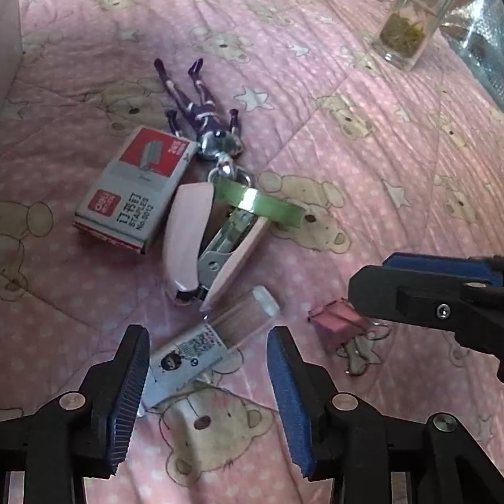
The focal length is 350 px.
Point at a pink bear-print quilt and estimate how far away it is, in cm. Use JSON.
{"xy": [412, 161], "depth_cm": 26.0}
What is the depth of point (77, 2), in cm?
27.9
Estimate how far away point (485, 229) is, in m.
0.25
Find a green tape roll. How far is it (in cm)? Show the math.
Location: (242, 197)
Opposite edges: (214, 186), (302, 219)
Span in pixels = √((302 − 214)² + (219 − 186)²) = 94 px
Actual span ≈ 4.4 cm
Distance = focal length × actual span / span in pixels = 350 × 4.4 / 94 = 16.4 cm
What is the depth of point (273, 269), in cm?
17.7
